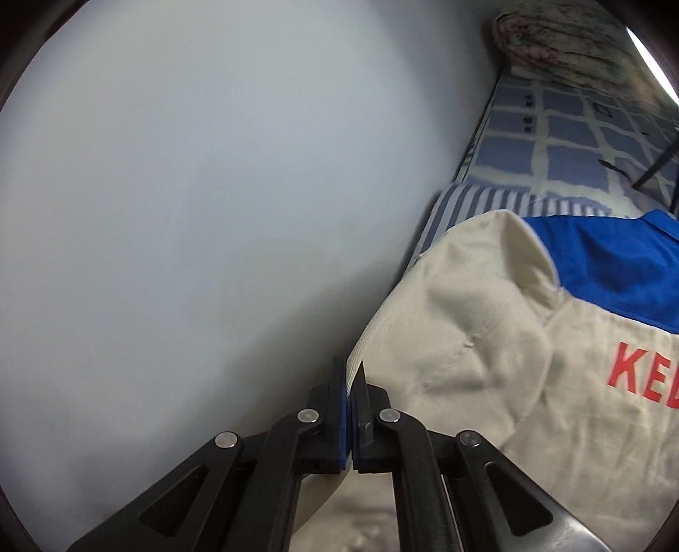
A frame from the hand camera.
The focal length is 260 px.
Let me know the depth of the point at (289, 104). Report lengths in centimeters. Approx. 17.8 cm.
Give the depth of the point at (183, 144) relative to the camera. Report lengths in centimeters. Approx. 13.7 cm.
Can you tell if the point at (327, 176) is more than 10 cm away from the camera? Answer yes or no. Yes.
